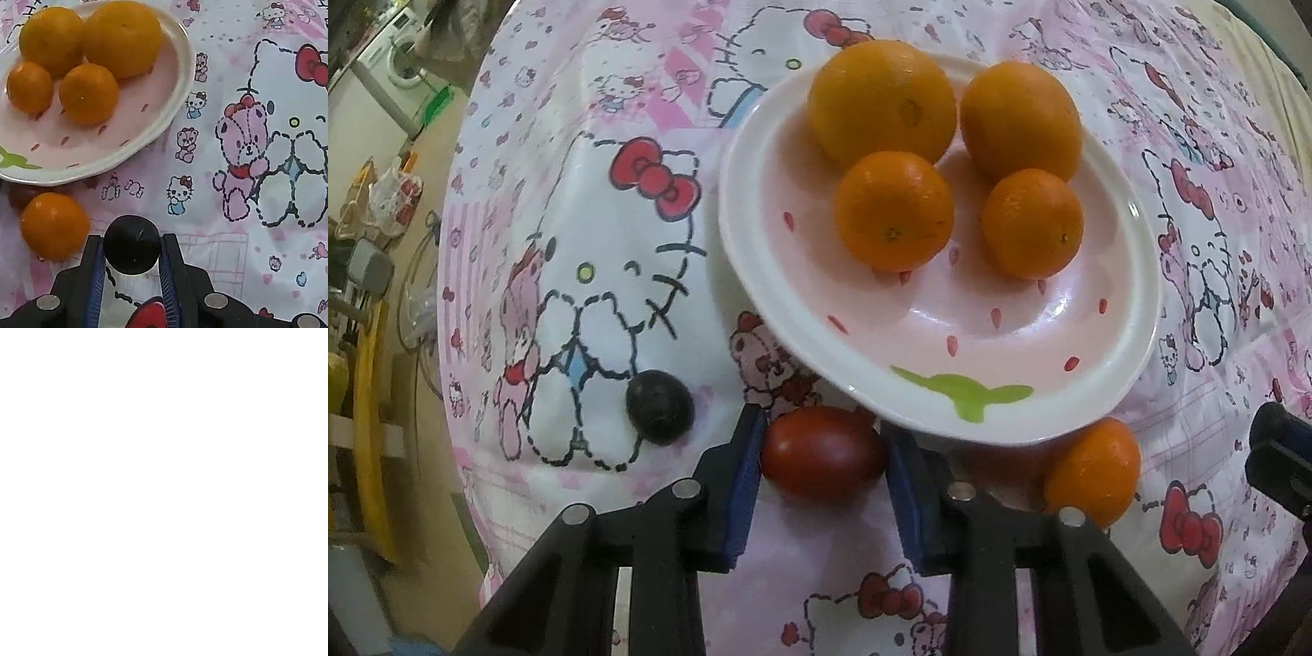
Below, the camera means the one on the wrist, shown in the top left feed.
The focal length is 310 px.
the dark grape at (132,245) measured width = 2 cm
